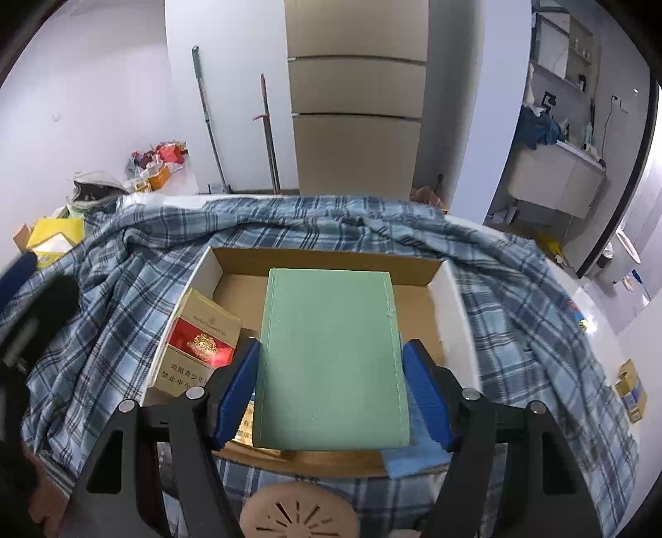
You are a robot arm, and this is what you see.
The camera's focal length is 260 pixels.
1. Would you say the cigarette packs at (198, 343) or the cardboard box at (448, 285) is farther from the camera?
cardboard box
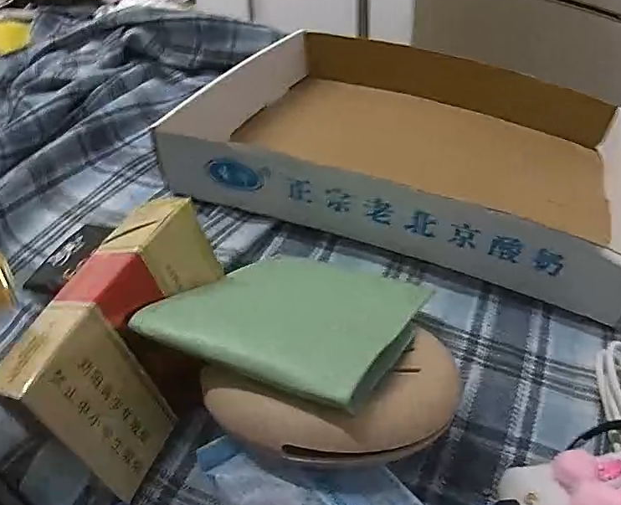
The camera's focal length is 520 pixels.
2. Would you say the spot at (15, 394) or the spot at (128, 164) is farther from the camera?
spot at (128, 164)
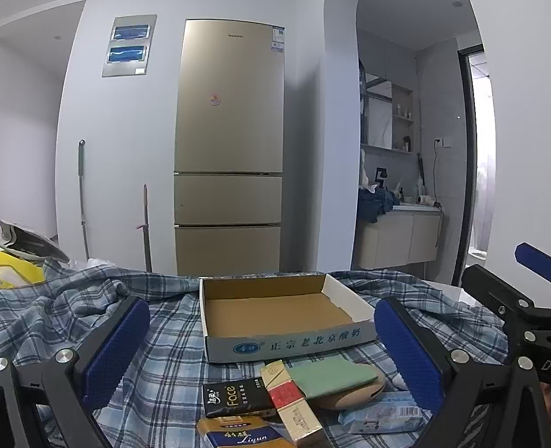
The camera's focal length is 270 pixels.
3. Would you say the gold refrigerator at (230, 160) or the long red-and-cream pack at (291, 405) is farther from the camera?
gold refrigerator
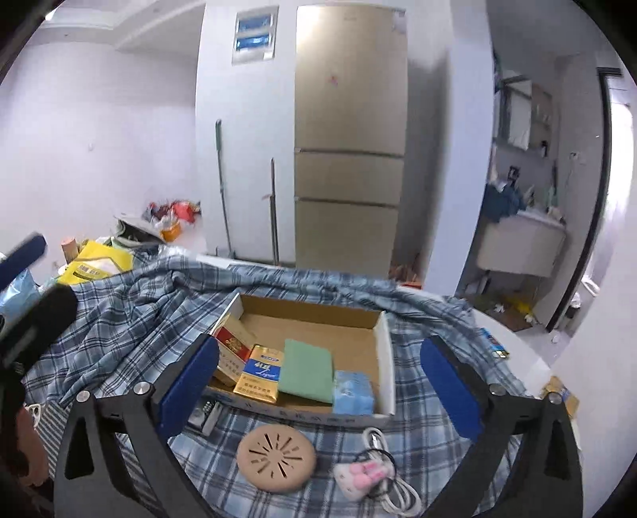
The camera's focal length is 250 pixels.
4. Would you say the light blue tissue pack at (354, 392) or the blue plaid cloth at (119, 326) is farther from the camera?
blue plaid cloth
